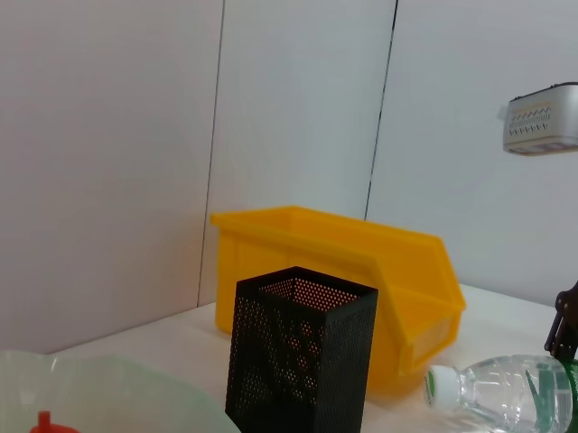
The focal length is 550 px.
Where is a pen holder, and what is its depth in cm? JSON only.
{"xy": [302, 361], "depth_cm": 33.3}
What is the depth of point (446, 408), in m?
0.409
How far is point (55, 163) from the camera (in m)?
0.432
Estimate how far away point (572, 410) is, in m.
0.390
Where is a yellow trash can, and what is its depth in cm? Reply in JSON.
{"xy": [361, 262], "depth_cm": 43.4}
